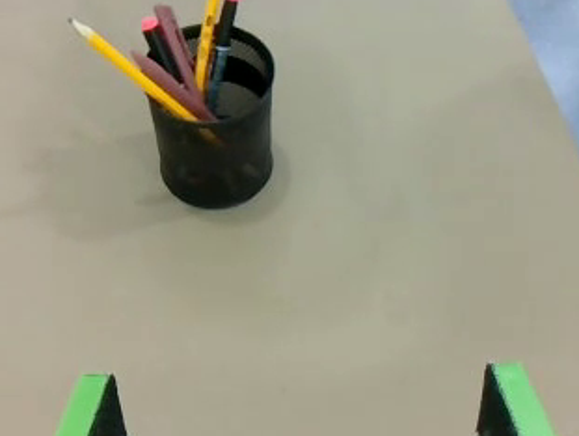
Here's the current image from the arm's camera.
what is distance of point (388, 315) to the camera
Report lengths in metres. 0.436 metres.
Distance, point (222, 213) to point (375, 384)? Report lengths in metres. 0.157 metres.
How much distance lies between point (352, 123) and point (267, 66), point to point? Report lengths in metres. 0.118 metres.
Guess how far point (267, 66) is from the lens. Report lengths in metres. 0.416 metres.
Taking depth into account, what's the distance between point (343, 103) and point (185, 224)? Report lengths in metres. 0.160 metres.
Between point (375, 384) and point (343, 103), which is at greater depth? Point (343, 103).
